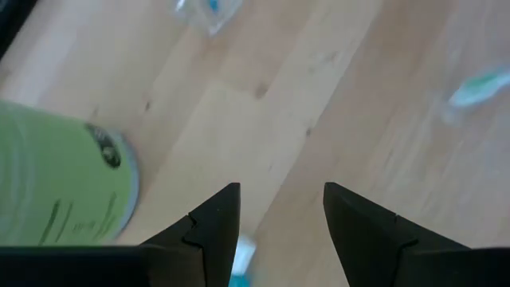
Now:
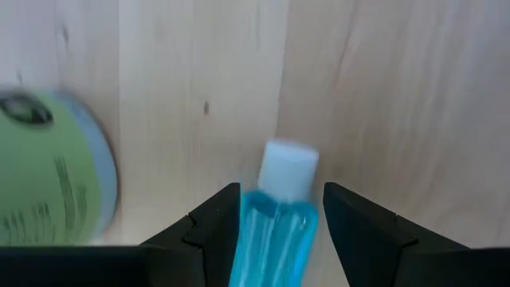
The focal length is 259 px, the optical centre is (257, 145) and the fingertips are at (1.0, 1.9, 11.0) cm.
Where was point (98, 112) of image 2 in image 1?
[144, 163]
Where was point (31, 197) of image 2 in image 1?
[91, 215]
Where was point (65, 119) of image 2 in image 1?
[124, 165]
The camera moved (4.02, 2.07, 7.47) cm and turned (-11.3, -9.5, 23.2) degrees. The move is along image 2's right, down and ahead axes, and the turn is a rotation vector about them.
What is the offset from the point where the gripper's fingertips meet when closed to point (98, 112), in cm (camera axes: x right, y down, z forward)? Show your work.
Same point in image 1: (144, 163)
Lens distortion: small
Without the rotation = (144, 163) rotated by (11.3, 9.5, -23.2) degrees = (197, 146)
Parallax in x = 197 - 98 = 99 px
Pixels from centre = 197 - 257 = -60 px
Depth = (focal length × move right - pixels from centre × move ahead) / parallax = (259 × 4.02 - (-60) × 7.47) / 99 = (1041.18 - (-448.2)) / 99 = 1489.38 / 99 = 15.0 cm
Right of the camera = (x - centre x) × depth / focal length = (98 - 257) × 15.0 / 259 = -9.2 cm
Down from the camera = (y - centre y) × depth / focal length = (112 - 145) × 15.0 / 259 = -1.9 cm
From the fingertips = (right, down, depth) - fingertips = (-9.2, -1.9, 15.0) - (1.0, 1.9, 11.0) = (-10.2, -3.8, 4.0) cm
Would closing now pinch that exact spot? no
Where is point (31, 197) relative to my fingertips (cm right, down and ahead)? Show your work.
Same point in image 1: (91, 215)
Lens distortion: small
Without the rotation = (91, 215) rotated by (11.3, 9.5, -23.2) degrees = (177, 204)
Parallax in x = 177 - 31 = 146 px
Pixels from centre = 177 - 257 = -80 px
Depth = (focal length × move right - pixels from centre × move ahead) / parallax = (259 × 4.02 - (-80) × 7.47) / 146 = (1041.18 - (-597.6)) / 146 = 1638.78 / 146 = 11.2 cm
Right of the camera = (x - centre x) × depth / focal length = (31 - 257) × 11.2 / 259 = -9.8 cm
Down from the camera = (y - centre y) × depth / focal length = (197 - 145) × 11.2 / 259 = 2.2 cm
From the fingertips = (right, down, depth) - fingertips = (-9.8, 2.2, 11.2) - (1.0, 1.9, 11.0) = (-10.8, 0.3, 0.2) cm
Would closing now pinch that exact spot? no
